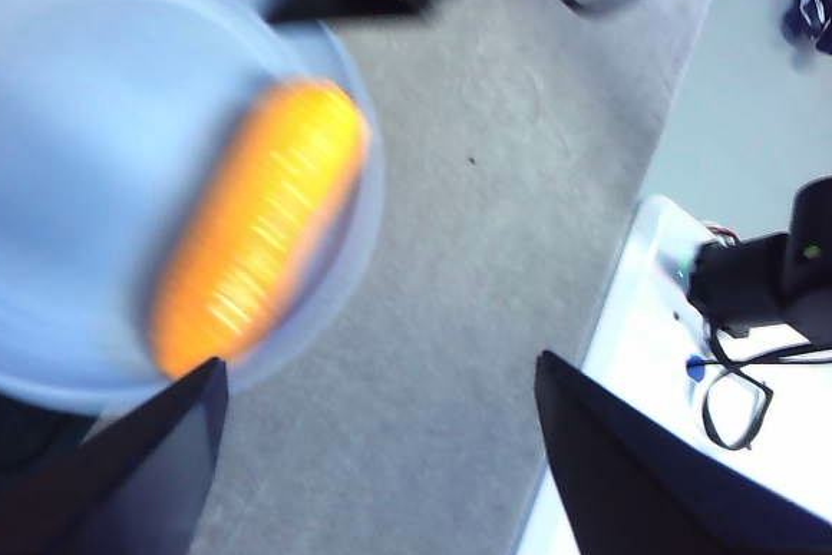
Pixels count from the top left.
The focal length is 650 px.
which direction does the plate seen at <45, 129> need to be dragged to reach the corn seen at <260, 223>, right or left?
Right.

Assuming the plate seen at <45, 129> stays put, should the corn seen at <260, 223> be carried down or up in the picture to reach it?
Up.

